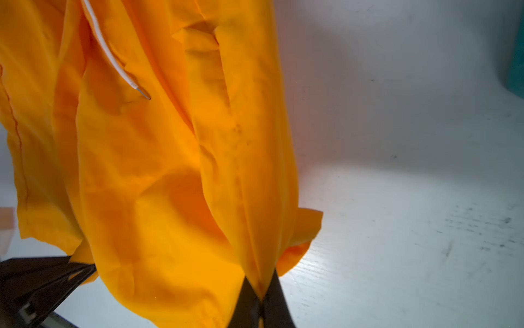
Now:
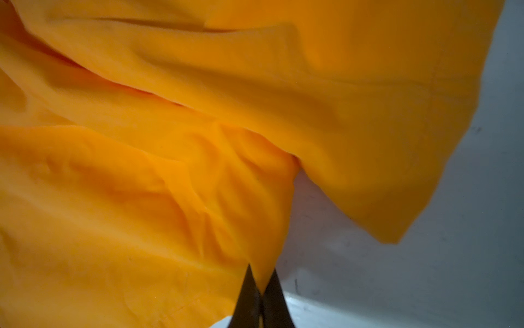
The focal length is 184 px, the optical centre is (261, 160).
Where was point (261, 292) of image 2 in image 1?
on the gripper
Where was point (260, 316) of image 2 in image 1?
on the gripper
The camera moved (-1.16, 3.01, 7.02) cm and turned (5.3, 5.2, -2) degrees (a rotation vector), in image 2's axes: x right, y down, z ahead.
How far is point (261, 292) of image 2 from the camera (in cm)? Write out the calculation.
Same point in image 1: it moves with the camera, so can't triangulate
Estimated depth ≈ 7.2 cm
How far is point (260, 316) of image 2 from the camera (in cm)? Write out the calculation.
Same point in image 1: it moves with the camera, so can't triangulate
Estimated depth ≈ 6.9 cm
